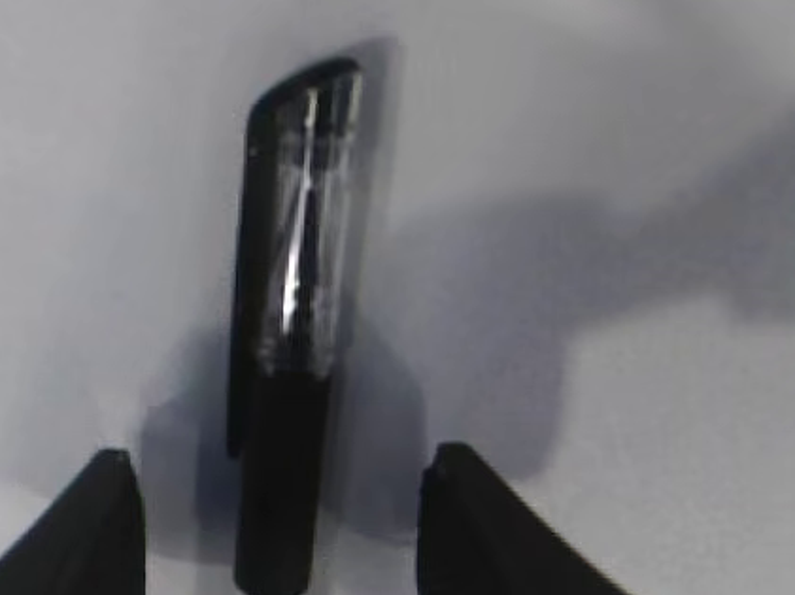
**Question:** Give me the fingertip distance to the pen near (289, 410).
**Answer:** 0.012 metres

